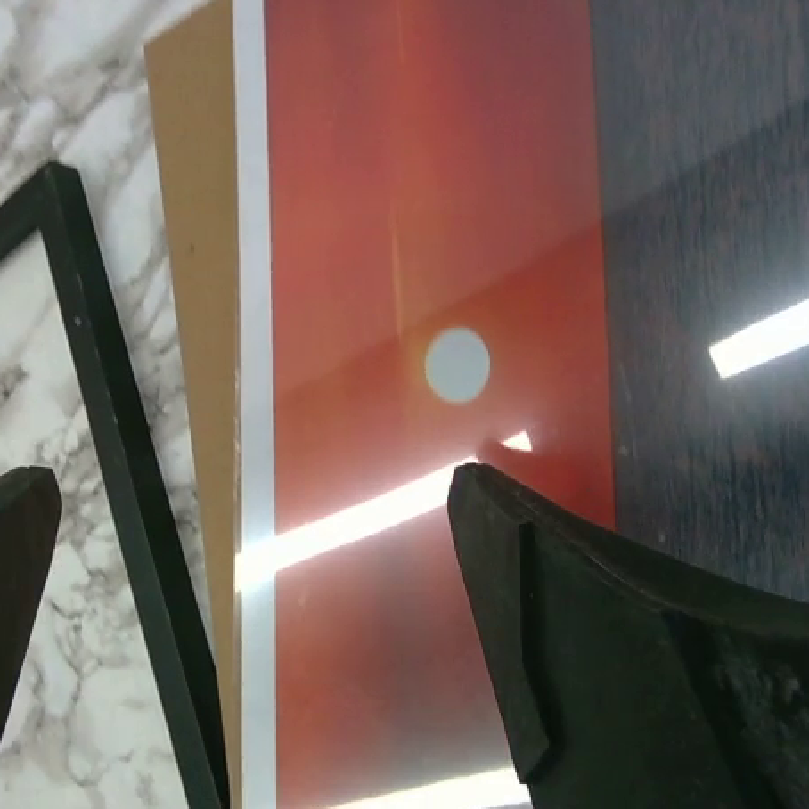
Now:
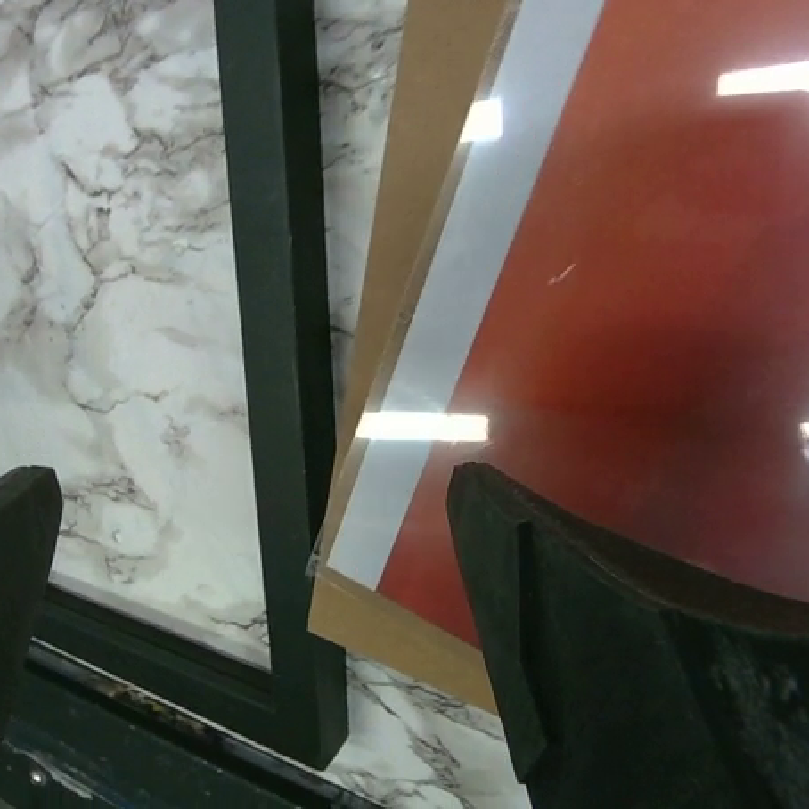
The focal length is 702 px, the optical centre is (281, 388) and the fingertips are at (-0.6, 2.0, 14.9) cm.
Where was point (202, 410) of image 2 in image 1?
[156, 757]
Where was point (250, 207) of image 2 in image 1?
[146, 603]
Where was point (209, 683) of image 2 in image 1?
out of view
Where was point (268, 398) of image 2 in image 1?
[184, 731]
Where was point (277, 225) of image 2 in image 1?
[161, 608]
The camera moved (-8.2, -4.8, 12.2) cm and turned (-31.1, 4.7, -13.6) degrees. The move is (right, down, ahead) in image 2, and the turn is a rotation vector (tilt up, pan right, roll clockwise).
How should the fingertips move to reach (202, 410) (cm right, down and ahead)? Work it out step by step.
Same point in image 1: (156, 757)
Lens distortion: small
Without the rotation = (156, 757) rotated by (31.1, -4.7, 13.6) degrees = (78, 311)
Parallax in x = 78 - 202 = -124 px
Pixels from centre = 78 - 281 = -203 px
Depth = (focal length · move right - pixels from centre · move ahead) / parallax = (702 · (-8.2) - (-203) · 12.2) / (-124) = (-5756.4 - (-2476.6)) / (-124) = -3279.8 / (-124) = 26.5 cm
Right of the camera = (x - centre x) · depth / focal length = (202 - 281) · 26.5 / 702 = -3.0 cm
Down from the camera = (y - centre y) · depth / focal length = (410 - 388) · 26.5 / 702 = 0.8 cm
Offset = (right, down, depth) - fingertips = (-3.0, 0.8, 26.5) - (-0.6, 2.0, 14.9) = (-2.4, -1.2, 11.6) cm
Between the fingers? no
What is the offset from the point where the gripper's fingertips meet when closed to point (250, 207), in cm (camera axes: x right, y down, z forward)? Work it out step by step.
Same point in image 1: (146, 603)
Lens distortion: small
Without the rotation = (146, 603) rotated by (31.1, -4.7, 13.6) degrees = (83, 170)
Parallax in x = 83 - 250 = -167 px
Pixels from centre = 83 - 281 = -198 px
Depth = (focal length · move right - pixels from centre · move ahead) / parallax = (702 · (-8.2) - (-198) · 12.2) / (-167) = (-5756.4 - (-2415.6)) / (-167) = -3340.8 / (-167) = 20.0 cm
Right of the camera = (x - centre x) · depth / focal length = (250 - 281) · 20.0 / 702 = -0.9 cm
Down from the camera = (y - centre y) · depth / focal length = (207 - 388) · 20.0 / 702 = -5.2 cm
Offset = (right, down, depth) - fingertips = (-0.9, -5.2, 20.0) - (-0.6, 2.0, 14.9) = (-0.3, -7.2, 5.1) cm
Between the fingers? no
